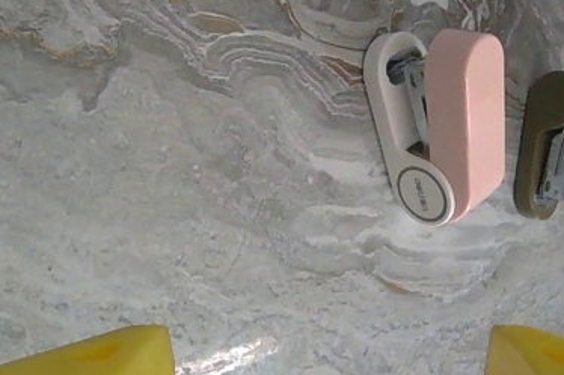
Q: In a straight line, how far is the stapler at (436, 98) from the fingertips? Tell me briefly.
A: Roughly 107 mm.
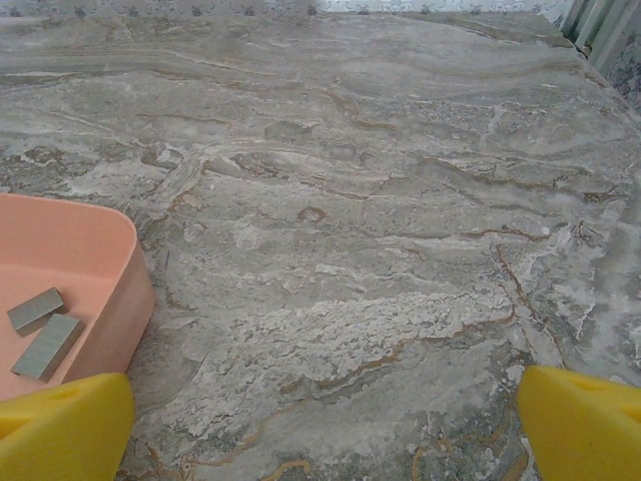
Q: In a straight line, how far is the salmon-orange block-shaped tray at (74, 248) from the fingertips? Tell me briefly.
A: Roughly 138 mm.
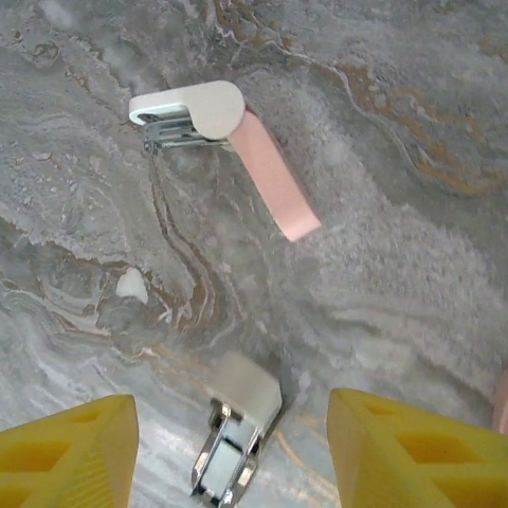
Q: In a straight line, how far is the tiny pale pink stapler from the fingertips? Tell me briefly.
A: Roughly 135 mm.
